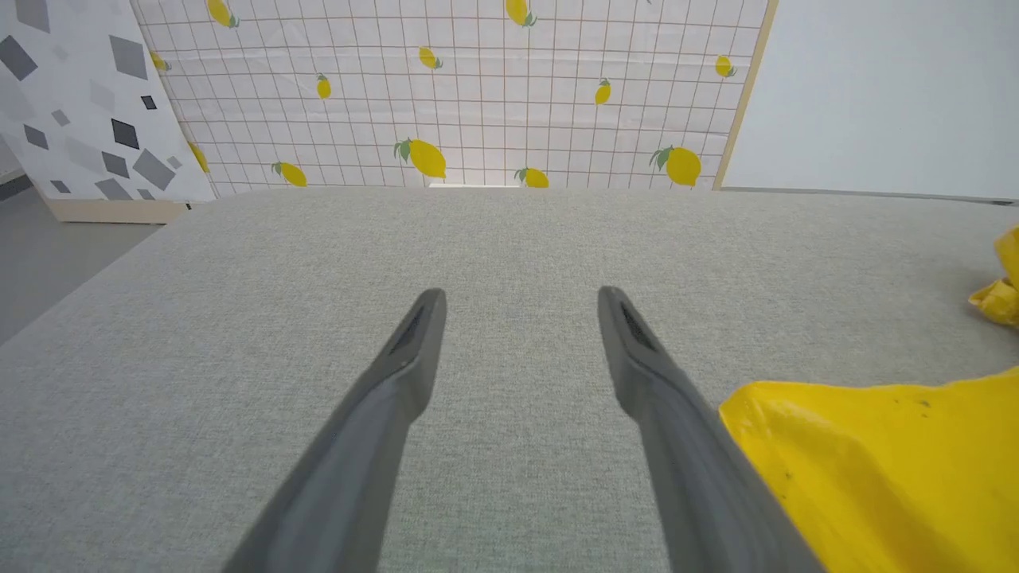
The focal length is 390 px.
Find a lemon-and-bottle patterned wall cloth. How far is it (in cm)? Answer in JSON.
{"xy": [575, 94], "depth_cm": 80.8}
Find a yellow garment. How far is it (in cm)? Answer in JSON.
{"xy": [886, 462], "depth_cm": 14.5}
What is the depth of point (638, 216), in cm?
35.0
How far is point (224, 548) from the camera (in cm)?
14.4
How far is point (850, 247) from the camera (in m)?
0.306
